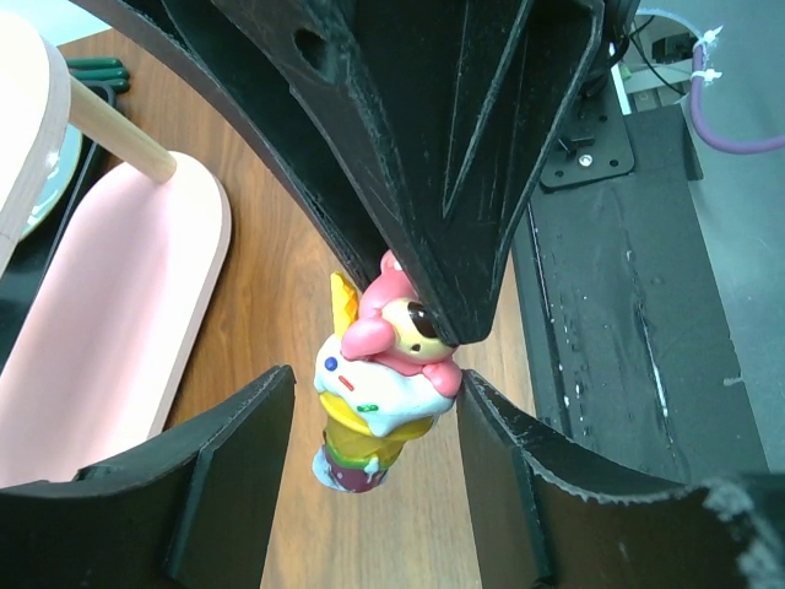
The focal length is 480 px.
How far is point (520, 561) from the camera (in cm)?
7.2
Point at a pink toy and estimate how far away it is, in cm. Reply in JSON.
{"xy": [394, 334], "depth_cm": 11.9}
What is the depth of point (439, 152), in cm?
9.8
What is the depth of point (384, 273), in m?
0.128
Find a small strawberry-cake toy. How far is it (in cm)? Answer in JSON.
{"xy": [388, 377], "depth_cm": 12.1}
